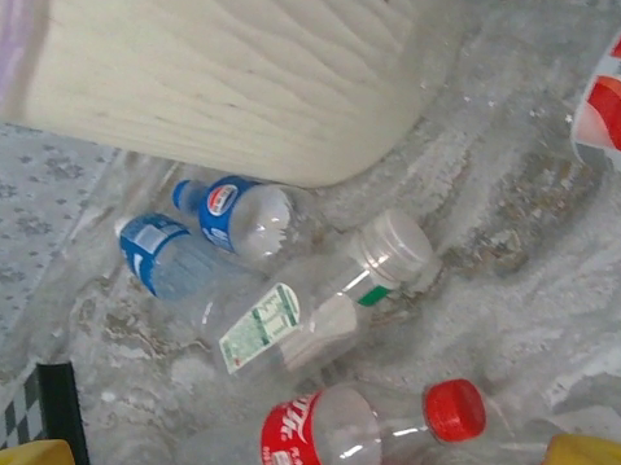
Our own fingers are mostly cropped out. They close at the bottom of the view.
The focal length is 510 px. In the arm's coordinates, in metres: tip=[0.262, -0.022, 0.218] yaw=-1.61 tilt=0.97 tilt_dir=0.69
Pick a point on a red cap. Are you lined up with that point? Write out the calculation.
Red cap: at (454, 407)
Where the gripper would land if lowered vertically: (612, 407)
Offset right in the picture ≈ -0.057 m
Offset up in the picture ≈ 0.002 m
Picture right, in the arm's axes = (cos(yaw), sin(yaw)) = (cos(-1.61), sin(-1.61)) = (-0.039, -0.999)
Picture up, in the arm's axes = (-sin(yaw), cos(yaw)) = (0.999, -0.039)
Move = offset right * picture right + offset up * picture up = -0.057 * (-0.039, -0.999) + 0.002 * (0.999, -0.039) = (0.004, 0.057) m
Target = tip + move = (0.262, -0.022) + (0.004, 0.057) = (0.266, 0.035) m
Length of the move = sqrt(0.004^2 + 0.057^2) = 0.057 m
Lined up (within 0.02 m)? 0.057 >= 0.02, so no
